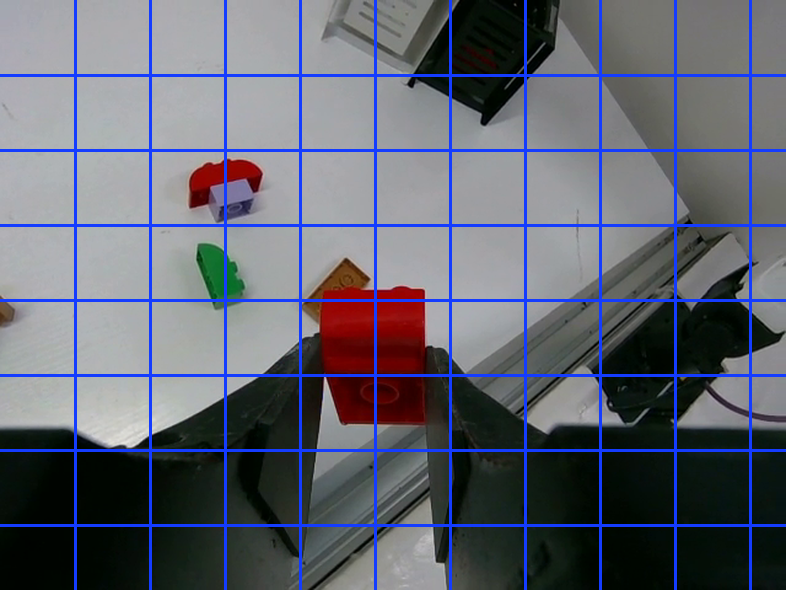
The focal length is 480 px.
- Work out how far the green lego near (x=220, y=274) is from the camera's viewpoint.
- Around 14.8in.
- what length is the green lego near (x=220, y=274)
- Around 2.0in.
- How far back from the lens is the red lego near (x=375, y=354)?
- Around 5.9in.
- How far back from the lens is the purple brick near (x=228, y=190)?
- Around 15.8in.
